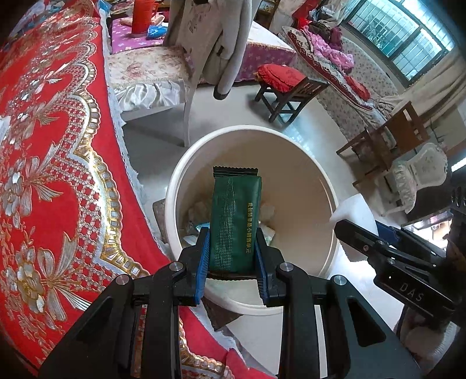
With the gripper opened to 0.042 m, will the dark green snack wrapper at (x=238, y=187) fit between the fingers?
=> yep
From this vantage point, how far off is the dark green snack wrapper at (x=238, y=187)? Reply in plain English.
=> It's about 0.113 m away.
